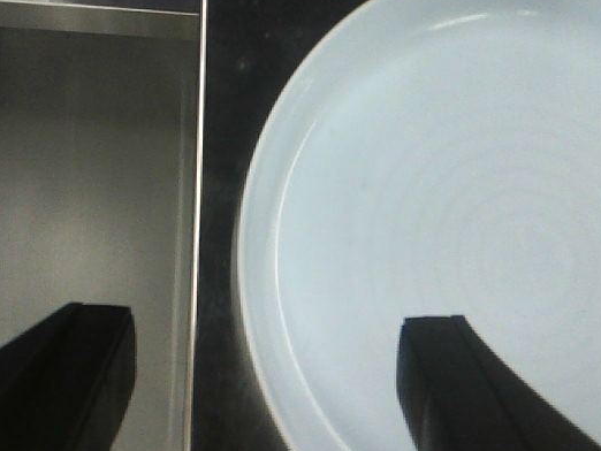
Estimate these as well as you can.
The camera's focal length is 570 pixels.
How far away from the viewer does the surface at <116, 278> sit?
91.7 centimetres.
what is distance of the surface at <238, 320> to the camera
17.5 centimetres.
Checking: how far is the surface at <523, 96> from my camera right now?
19.9 centimetres.
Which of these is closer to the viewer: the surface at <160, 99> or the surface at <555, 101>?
The surface at <555, 101>.
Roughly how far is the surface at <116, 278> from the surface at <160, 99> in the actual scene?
32.2 centimetres.
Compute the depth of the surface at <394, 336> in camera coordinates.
17.9 centimetres.
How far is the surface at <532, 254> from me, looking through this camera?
19.1 centimetres.
